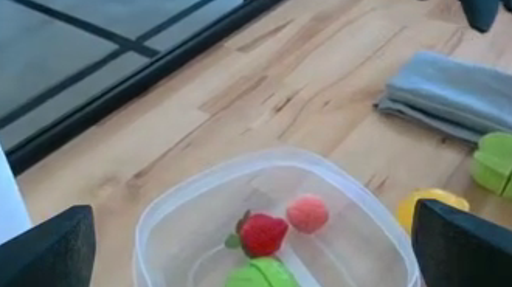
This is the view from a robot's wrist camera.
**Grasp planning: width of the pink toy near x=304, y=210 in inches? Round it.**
1 in

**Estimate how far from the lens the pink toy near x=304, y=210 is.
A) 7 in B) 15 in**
B)

